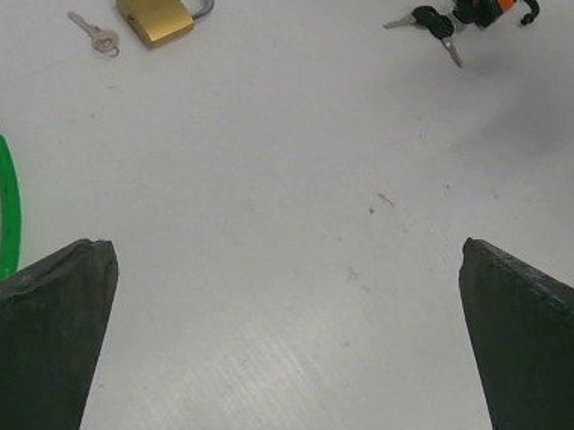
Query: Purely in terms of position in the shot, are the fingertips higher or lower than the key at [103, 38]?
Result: lower
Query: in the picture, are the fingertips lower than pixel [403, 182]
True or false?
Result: true
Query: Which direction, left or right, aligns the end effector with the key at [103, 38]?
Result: left
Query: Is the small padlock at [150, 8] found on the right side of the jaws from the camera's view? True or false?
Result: false
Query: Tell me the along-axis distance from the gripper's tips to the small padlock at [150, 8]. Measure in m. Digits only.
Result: 0.301
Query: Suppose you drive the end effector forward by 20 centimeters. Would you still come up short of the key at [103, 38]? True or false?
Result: true
